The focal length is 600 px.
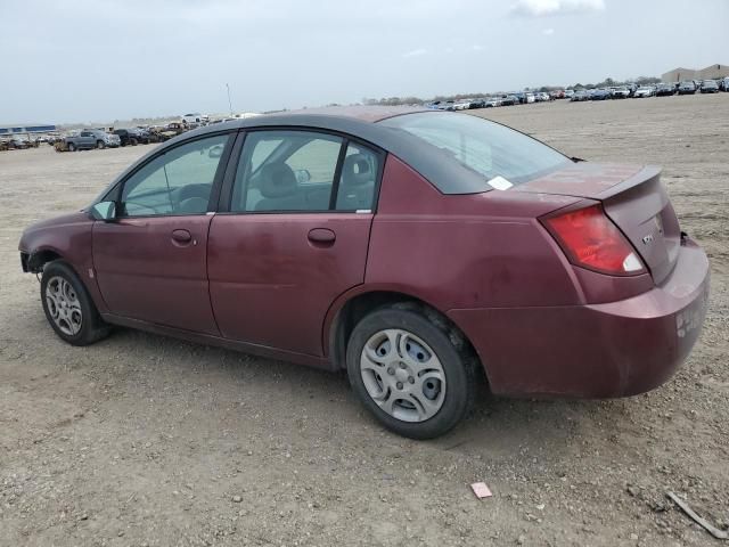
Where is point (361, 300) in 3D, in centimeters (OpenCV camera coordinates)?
(-1, 14, 316)

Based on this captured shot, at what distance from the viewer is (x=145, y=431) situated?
3.42 m

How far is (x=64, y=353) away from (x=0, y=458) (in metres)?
1.48

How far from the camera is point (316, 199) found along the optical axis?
10.6 ft

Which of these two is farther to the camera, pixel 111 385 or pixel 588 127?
pixel 588 127

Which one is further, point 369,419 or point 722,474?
point 369,419

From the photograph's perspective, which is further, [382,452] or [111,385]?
[111,385]

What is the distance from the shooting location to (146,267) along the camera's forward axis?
13.0 ft

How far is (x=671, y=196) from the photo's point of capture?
8586mm

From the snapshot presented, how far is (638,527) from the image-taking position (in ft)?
7.91

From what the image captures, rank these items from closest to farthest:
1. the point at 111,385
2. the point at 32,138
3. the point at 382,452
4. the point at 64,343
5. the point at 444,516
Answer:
the point at 444,516 < the point at 382,452 < the point at 111,385 < the point at 64,343 < the point at 32,138

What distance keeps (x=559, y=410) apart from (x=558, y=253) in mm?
1173

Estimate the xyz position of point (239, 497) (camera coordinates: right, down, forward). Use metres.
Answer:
(-0.58, 1.03, 2.79)

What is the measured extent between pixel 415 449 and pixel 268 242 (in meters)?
1.34

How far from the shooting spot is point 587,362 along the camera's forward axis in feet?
8.37

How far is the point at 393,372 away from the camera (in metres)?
3.07

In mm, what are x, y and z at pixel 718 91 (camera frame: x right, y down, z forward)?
(38126, -19585, 65125)

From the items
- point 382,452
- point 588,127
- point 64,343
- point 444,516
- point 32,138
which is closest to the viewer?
point 444,516

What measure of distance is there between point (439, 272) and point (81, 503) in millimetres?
1977

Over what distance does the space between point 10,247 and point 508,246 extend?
28.4ft

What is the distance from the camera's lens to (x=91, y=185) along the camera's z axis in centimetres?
1792

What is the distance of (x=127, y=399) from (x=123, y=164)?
2496cm

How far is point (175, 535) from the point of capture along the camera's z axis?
2574 mm
